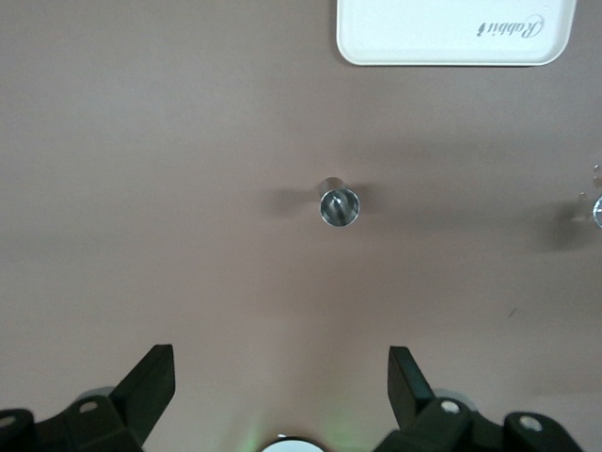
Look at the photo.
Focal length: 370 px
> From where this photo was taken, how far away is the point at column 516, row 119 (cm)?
52.1 cm.
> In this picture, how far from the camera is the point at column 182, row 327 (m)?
0.604 m.
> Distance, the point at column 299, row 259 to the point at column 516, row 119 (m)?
0.379 m.
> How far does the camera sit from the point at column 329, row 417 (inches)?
26.2 in.
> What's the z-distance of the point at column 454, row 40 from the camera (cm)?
48.6 cm.
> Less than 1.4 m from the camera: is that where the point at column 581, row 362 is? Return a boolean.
True
